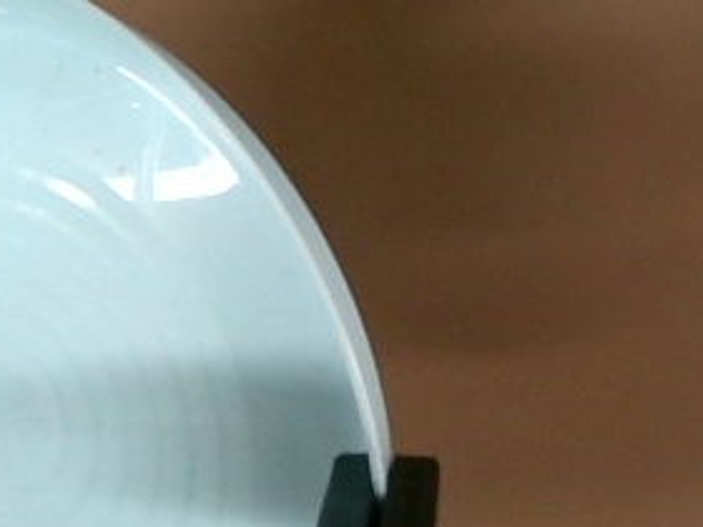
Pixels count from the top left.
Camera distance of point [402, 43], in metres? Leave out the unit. 0.426
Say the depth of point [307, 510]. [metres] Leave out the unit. 0.182
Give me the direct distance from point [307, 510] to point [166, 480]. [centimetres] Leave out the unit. 3.2
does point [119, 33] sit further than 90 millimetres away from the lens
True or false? true
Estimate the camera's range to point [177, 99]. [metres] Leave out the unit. 0.163
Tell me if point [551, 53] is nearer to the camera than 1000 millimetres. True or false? true
